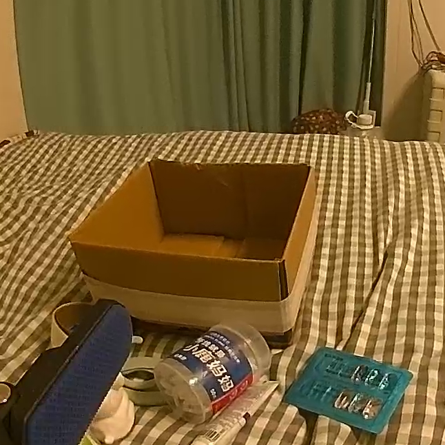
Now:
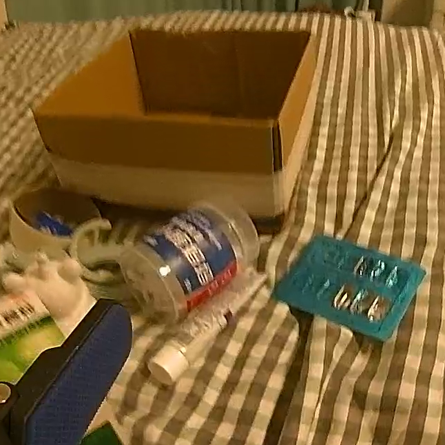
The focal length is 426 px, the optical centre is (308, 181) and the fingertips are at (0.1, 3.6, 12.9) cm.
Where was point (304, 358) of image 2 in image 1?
out of view
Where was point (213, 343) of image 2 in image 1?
[234, 439]
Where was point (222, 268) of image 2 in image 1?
[241, 379]
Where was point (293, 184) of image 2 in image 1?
[298, 304]
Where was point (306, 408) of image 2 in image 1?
out of view
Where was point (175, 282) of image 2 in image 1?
[202, 390]
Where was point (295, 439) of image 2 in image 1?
out of view
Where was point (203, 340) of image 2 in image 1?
[226, 437]
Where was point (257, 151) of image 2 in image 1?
[266, 282]
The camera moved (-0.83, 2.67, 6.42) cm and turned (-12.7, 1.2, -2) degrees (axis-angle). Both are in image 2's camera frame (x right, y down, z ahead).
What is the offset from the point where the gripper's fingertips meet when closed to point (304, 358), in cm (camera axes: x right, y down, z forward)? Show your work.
In image 1: out of view, so can't triangulate
Depth by eye ≈ 24.9 cm
Right of the camera ≈ -0.2 cm
Down from the camera ≈ 11.0 cm
From the fingertips = (right, down, depth) − fingertips = (-0.2, 11.0, 24.9) − (0.1, 3.6, 12.9) = (-0.3, 7.4, 12.0) cm
Between the fingers? no
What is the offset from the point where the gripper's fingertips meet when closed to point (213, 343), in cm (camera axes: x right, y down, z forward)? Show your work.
In image 1: (234, 439)
Lens distortion: too large to triangulate
Depth by eye ≈ 26.3 cm
Right of the camera ≈ -6.4 cm
Down from the camera ≈ 10.8 cm
From the fingertips = (right, down, depth) − fingertips = (-6.4, 10.8, 26.3) − (0.1, 3.6, 12.9) = (-6.5, 7.2, 13.4) cm
Between the fingers? no
